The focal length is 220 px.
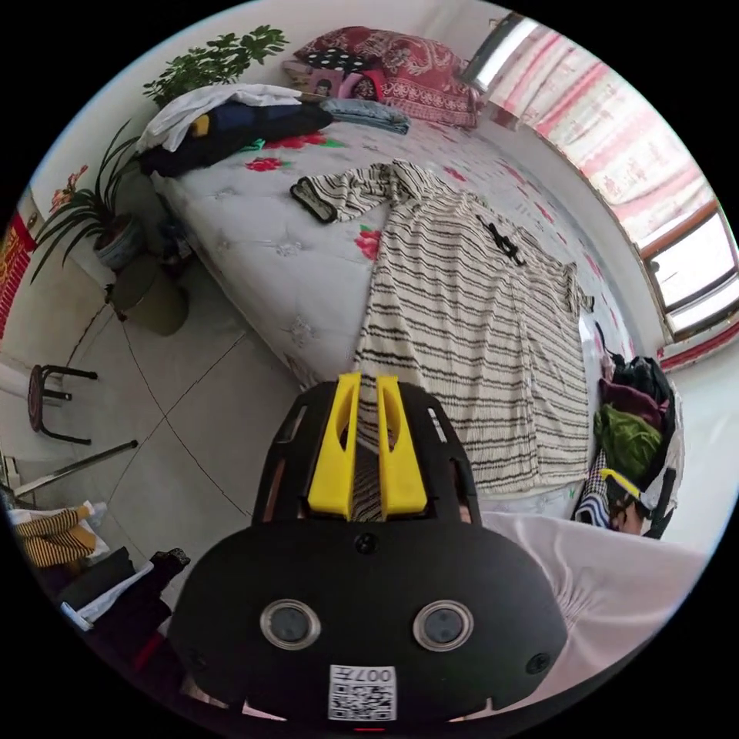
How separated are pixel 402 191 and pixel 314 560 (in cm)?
48.6

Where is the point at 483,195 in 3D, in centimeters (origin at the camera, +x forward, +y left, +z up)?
(47.5, -34.5, 54.8)

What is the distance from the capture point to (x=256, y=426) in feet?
2.82

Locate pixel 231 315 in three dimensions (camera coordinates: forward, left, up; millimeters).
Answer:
(929, 704, 292)

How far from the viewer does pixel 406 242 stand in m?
0.30

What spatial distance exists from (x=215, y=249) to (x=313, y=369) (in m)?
0.25

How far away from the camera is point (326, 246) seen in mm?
254

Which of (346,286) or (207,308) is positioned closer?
(346,286)

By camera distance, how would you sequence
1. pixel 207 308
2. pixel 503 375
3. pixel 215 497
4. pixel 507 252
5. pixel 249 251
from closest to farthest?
pixel 249 251, pixel 503 375, pixel 507 252, pixel 215 497, pixel 207 308

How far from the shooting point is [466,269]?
327mm

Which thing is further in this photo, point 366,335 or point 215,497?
point 215,497

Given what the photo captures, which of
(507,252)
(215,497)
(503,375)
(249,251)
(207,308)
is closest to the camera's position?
(249,251)

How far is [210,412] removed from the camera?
81.0 cm

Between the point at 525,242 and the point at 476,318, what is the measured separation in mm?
443

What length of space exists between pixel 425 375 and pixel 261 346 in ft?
3.00

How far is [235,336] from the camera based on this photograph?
0.92 m

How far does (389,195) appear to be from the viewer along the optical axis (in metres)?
0.33

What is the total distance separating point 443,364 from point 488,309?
0.494 feet

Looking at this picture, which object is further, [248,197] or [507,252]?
[507,252]

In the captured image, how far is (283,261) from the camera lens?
23.3 cm

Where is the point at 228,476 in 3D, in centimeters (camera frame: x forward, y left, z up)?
(77.2, 63.8, -45.1)

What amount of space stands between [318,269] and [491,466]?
0.34 m

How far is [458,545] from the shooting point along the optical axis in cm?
4.4
